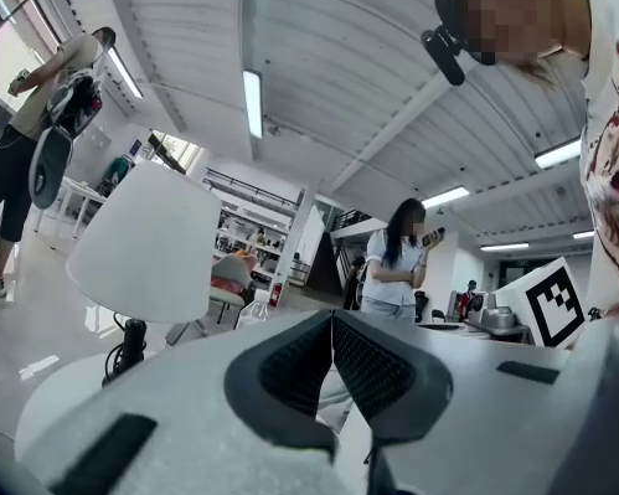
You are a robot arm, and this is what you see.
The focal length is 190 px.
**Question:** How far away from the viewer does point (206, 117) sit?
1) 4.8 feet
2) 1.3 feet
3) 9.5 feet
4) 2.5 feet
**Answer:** 3) 9.5 feet

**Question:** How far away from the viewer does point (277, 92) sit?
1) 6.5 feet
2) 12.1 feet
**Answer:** 1) 6.5 feet

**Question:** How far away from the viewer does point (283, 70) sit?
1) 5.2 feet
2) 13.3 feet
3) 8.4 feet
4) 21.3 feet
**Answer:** 1) 5.2 feet

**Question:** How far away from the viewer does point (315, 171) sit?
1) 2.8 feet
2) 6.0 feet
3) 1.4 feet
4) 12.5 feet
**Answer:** 4) 12.5 feet

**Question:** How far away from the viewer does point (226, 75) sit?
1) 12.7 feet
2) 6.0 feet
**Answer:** 2) 6.0 feet

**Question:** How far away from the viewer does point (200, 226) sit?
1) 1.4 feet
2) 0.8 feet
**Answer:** 2) 0.8 feet

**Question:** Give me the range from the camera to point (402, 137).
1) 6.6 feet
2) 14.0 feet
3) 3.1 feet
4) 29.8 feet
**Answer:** 1) 6.6 feet

